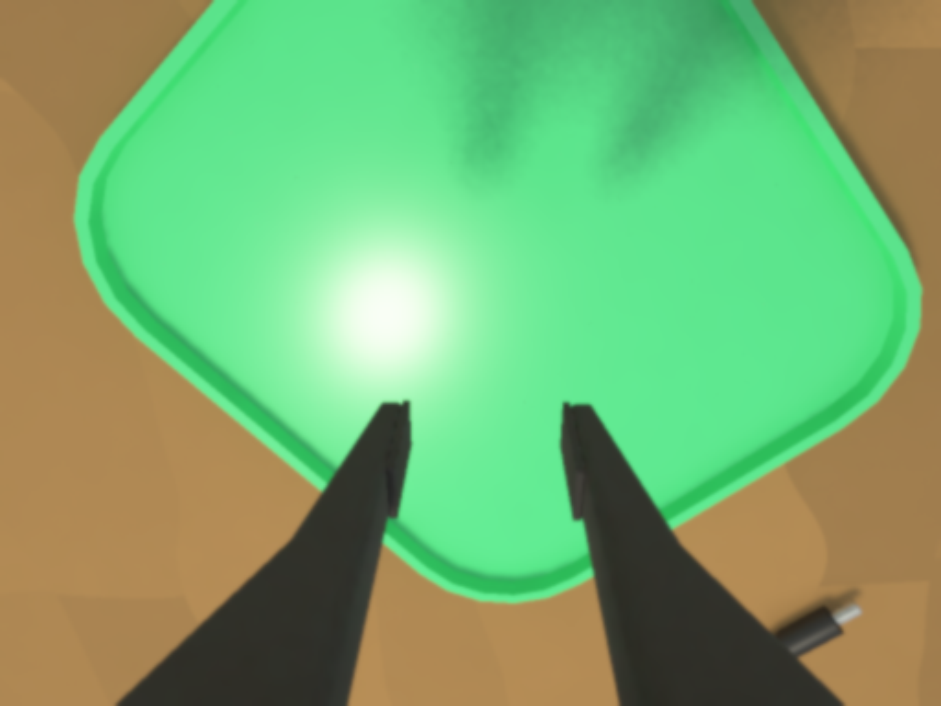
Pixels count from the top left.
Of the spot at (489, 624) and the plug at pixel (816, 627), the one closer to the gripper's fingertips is the spot at (489, 624).
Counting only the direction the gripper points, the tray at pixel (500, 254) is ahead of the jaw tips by 8.1 centimeters.
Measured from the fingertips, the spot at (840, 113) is 14.0 centimeters away.
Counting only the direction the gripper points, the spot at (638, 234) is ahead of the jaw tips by 8.0 centimeters.
